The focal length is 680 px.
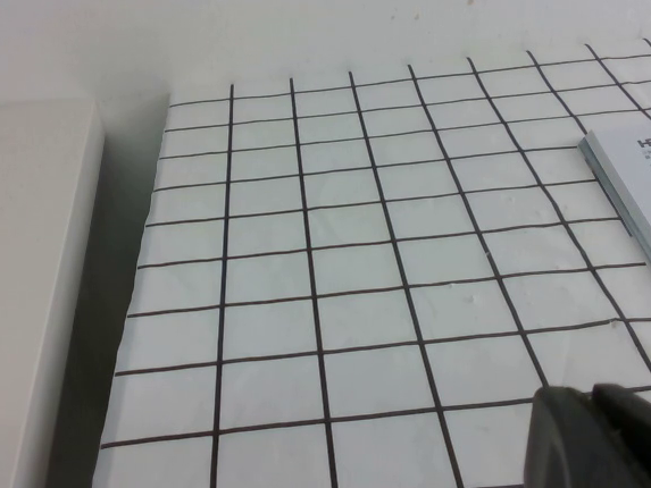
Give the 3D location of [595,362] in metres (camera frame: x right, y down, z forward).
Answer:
(0.127, 0.056, 0.327)

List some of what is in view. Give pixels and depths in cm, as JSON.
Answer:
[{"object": "pale flat slab", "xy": [10, 301], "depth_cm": 38.6}]

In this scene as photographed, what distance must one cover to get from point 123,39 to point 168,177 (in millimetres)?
145

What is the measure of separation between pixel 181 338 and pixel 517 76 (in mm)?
364

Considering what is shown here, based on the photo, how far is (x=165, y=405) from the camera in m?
0.320

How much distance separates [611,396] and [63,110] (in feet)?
1.803

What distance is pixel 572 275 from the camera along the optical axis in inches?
14.79

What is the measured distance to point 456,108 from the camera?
53.2cm

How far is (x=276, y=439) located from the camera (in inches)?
11.89

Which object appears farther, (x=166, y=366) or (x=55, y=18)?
(x=55, y=18)

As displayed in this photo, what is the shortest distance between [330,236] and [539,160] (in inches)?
6.21

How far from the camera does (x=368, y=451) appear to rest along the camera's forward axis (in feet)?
0.967

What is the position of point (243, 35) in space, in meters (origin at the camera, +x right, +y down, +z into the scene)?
(-0.066, -0.168, 0.557)

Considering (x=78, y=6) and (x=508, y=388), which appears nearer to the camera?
(x=508, y=388)

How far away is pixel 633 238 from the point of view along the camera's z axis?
0.396 metres

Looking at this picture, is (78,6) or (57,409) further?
(78,6)

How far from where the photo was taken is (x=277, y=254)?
1.329 feet

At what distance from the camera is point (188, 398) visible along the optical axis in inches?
12.70
